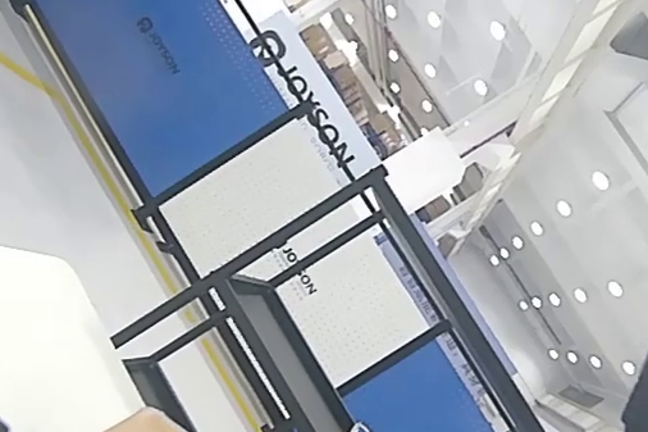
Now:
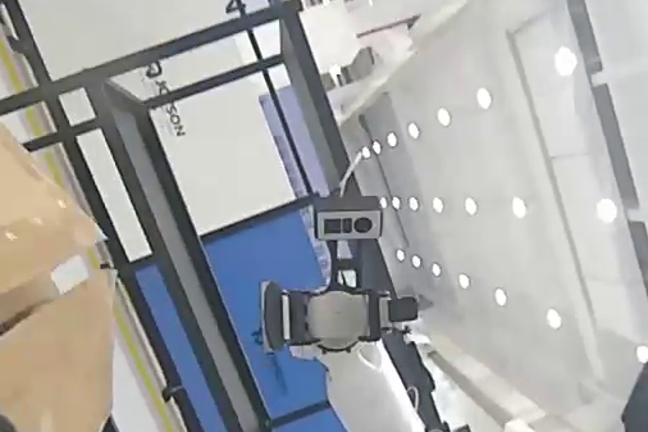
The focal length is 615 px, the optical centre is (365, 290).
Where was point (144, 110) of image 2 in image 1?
[271, 290]
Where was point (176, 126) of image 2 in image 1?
[308, 286]
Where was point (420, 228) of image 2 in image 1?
[568, 322]
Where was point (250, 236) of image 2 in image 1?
[391, 374]
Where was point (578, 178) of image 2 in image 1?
out of view
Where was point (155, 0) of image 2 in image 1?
[272, 179]
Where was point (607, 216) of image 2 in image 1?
out of view
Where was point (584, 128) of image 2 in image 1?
out of view
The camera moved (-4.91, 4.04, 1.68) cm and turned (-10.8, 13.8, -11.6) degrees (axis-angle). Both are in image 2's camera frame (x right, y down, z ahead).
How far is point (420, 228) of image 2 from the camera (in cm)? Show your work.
Same point in image 1: (568, 322)
Lens distortion: small
Corrected for the turn = (568, 322) rotated by (10.8, -13.8, 11.6) degrees = (415, 231)
Disparity in x = 415 − 420 = -5 px, too small to triangulate
Estimated depth ≈ 752.2 cm
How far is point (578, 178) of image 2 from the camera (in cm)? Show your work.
Same point in image 1: out of view, so can't triangulate
Estimated depth ≈ 572.0 cm
